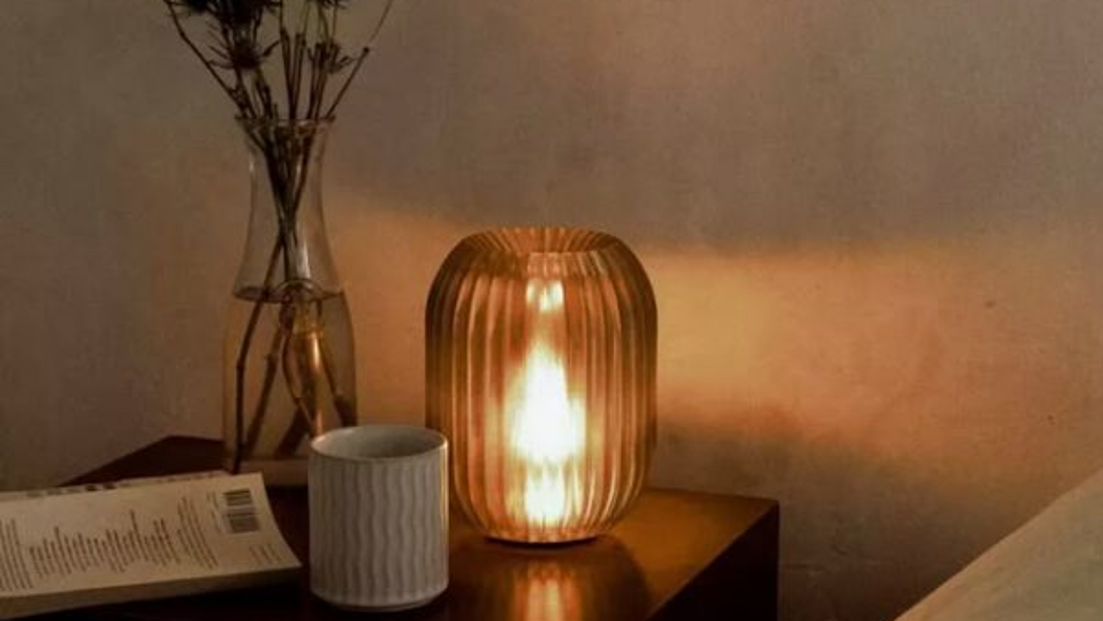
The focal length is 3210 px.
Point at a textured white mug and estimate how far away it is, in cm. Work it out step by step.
Location: (378, 517)
Endpoints: (376, 612), (382, 424)
Size in the image = sqrt((382 - 376)^2 + (612 - 424)^2) = 188 px
Real size ≈ 10.7 cm
Depth = focal length * real size / size in the image = 3210 * 10.7 / 188 = 182.7 cm
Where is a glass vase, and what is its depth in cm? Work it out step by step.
Location: (286, 310)
Endpoints: (283, 482), (290, 121)
Size in the image = sqrt((290 - 283)^2 + (482 - 121)^2) = 361 px
Real size ≈ 22.4 cm
Depth = focal length * real size / size in the image = 3210 * 22.4 / 361 = 199.2 cm
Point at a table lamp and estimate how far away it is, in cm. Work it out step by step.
Location: (543, 381)
Endpoints: (535, 228), (550, 539)
Size in the image = sqrt((550 - 535)^2 + (539 - 228)^2) = 311 px
Real size ≈ 18.7 cm
Depth = focal length * real size / size in the image = 3210 * 18.7 / 311 = 193.0 cm
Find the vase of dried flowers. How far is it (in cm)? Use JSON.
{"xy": [284, 158], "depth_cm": 195.9}
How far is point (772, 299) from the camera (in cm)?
207.8
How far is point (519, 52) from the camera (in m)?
2.10
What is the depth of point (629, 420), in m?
1.93
